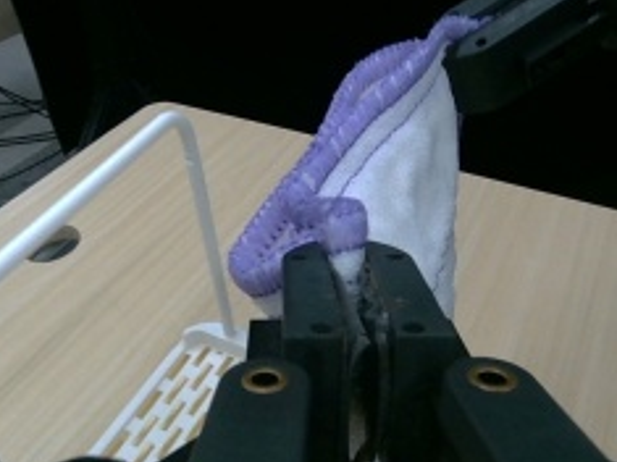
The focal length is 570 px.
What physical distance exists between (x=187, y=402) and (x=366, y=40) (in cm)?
92.0

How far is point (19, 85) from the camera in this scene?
78.26 inches

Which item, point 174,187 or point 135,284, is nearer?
point 135,284

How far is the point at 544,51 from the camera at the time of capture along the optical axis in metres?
0.154

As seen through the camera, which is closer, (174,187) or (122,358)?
(122,358)

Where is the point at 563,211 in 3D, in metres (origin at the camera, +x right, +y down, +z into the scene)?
(0.219, -0.017, 0.494)

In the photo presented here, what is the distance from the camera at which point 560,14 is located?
0.491 ft

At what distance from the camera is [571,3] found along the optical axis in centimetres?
14.9

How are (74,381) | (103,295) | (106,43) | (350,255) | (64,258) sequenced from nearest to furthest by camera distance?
1. (350,255)
2. (74,381)
3. (103,295)
4. (64,258)
5. (106,43)

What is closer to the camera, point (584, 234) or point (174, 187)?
point (584, 234)

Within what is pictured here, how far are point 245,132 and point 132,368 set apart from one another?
0.308m

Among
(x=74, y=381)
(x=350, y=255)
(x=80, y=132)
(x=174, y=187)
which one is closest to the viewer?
(x=350, y=255)

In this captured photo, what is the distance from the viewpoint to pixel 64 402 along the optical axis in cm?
36.2

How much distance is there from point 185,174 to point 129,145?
32.8cm

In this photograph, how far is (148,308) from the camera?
0.425 m

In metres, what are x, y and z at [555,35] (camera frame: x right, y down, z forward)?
(0.065, -0.052, 0.153)

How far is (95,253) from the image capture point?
1.550 feet

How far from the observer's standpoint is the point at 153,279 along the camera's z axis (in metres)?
0.448

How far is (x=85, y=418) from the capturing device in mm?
353

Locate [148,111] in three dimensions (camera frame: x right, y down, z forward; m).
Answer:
(-0.185, -0.137, 0.655)

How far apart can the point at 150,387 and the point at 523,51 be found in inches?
11.59

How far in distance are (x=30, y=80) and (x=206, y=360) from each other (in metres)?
1.982

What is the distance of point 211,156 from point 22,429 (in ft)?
1.035
